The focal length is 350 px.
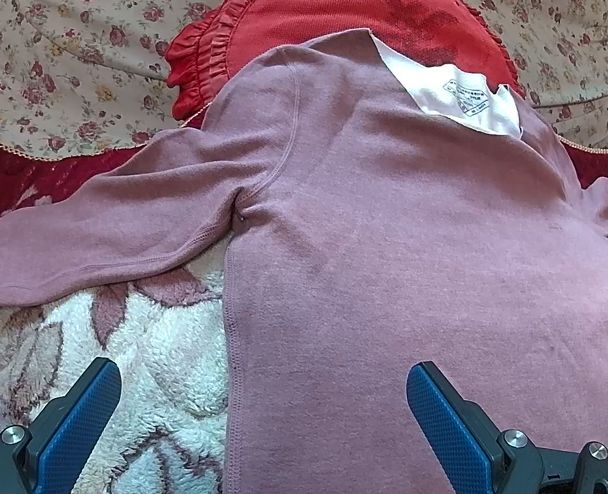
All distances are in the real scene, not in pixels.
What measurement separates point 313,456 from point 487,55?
0.400 m

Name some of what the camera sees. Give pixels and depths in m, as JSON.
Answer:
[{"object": "white label", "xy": [464, 98], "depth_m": 0.263}, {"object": "fleecy floral blanket", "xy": [133, 353], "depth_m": 0.151}, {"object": "red frilled cushion", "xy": [324, 10], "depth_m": 0.269}, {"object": "small mauve long-sleeved shirt", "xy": [408, 263], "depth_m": 0.194}]

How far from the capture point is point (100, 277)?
0.171 meters

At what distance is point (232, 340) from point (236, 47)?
0.267m

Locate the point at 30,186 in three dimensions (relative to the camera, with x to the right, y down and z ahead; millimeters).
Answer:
(-261, -65, 254)

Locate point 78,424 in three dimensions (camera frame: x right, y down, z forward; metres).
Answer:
(-0.059, 0.047, 0.068)

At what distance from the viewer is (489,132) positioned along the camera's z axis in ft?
0.827

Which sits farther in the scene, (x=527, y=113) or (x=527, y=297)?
(x=527, y=113)

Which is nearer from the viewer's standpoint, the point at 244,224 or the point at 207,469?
the point at 207,469

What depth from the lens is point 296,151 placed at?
8.71 inches

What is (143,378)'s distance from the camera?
14.3 cm

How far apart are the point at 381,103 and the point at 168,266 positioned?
0.195m

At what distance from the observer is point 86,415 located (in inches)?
2.90

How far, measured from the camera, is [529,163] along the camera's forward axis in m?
0.265

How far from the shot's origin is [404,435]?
0.130 m

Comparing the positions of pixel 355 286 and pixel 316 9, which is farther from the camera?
pixel 316 9

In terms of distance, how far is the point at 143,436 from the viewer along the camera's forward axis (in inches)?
4.92

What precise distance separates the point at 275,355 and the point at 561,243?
0.849 feet
